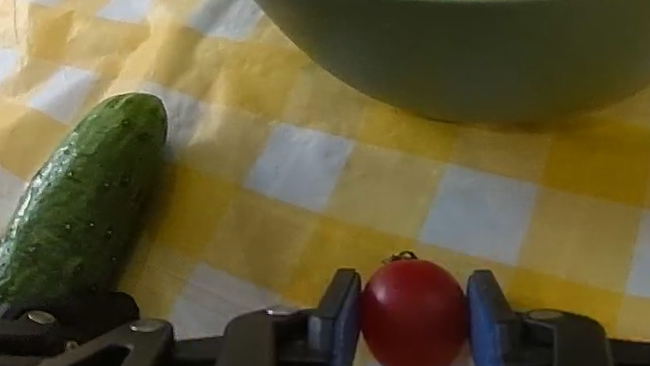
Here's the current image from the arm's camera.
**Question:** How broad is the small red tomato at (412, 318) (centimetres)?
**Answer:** 2.7cm

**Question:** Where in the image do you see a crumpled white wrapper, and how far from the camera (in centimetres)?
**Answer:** No crumpled white wrapper in this image

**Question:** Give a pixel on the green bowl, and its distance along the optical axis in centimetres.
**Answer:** (492, 52), 14.0cm

